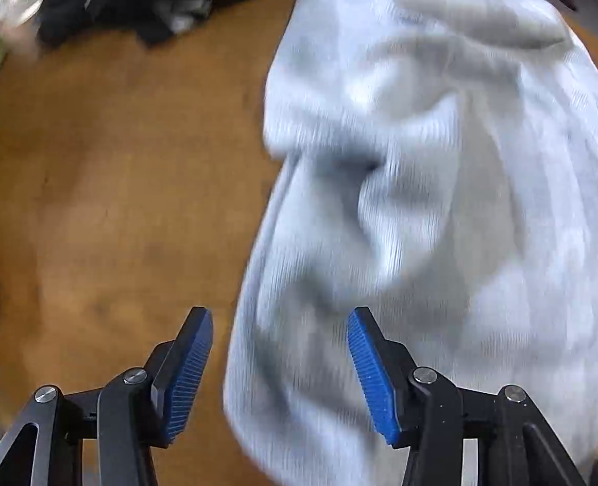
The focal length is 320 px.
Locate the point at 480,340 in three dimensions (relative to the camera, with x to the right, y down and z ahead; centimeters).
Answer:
(11.8, 6.4, 17.2)

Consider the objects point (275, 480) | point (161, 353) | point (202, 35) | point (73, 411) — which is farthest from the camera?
point (202, 35)

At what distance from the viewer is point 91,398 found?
0.067 metres

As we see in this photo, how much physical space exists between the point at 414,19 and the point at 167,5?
21.5 cm

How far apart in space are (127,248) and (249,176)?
0.090m

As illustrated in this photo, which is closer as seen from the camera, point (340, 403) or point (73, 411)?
point (73, 411)

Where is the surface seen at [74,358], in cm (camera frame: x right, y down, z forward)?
(-14.1, 7.7, 15.4)

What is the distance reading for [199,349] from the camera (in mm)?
99

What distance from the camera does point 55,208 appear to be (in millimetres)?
177

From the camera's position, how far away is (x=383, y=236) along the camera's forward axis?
16.4 centimetres

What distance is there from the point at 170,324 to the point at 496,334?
0.206m

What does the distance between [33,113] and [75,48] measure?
85mm

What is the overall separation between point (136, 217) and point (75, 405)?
5.55 inches

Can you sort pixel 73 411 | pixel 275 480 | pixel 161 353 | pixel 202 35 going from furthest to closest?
pixel 202 35 > pixel 275 480 > pixel 161 353 > pixel 73 411

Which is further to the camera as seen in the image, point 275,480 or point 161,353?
point 275,480

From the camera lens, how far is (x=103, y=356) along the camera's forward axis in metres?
0.158

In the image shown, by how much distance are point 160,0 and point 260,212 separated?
0.224 metres

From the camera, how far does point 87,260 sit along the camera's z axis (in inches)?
6.74

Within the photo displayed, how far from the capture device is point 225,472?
0.148m

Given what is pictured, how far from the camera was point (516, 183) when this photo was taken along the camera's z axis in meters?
0.205

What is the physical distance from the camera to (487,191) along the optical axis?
0.653 ft

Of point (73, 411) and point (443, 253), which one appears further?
point (443, 253)

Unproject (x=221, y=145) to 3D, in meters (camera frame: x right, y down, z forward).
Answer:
(-0.051, -0.065, 0.200)
